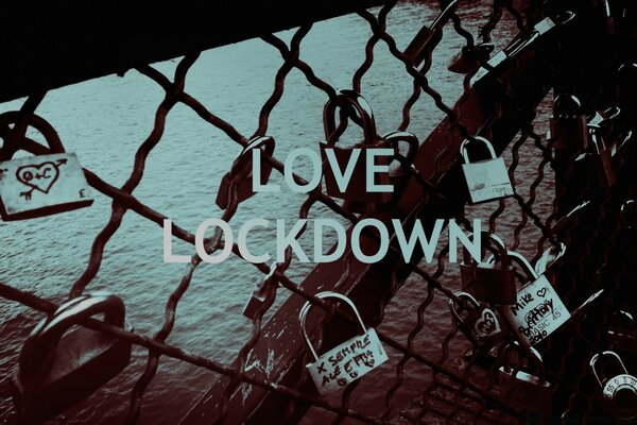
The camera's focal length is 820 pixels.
[request] Estimate the physical length of the padlock shackle @ column 59, row 326 from the picture. I need it in mm. Format: JSON
[reply] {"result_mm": 58}
[request] I need the length of the rusty padlock @ column 346, row 153. I need it in mm. Format: JSON
[reply] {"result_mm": 72}
[request] How wide does the rusty padlock @ column 346, row 153 measure, in mm? Format: JSON
[reply] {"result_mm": 44}
[request] Between the padlock @ column 69, row 357 and the rusty padlock @ column 346, row 153, what's the distance, in mm? Format: JSON
[reply] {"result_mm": 211}
[request] If I drew a straight line from the silver padlock @ column 342, row 354 to the padlock shackle @ column 59, row 326, how long would it be, in mm? Format: JSON
[reply] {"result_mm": 202}
[request] Teleop here, how wide is the padlock @ column 69, row 357 so I can set the jaws, in mm? Format: JSON
[reply] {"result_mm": 43}
[request] Please work out how wide the silver padlock @ column 342, row 354 is. I need it in mm. Format: JSON
[reply] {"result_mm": 51}
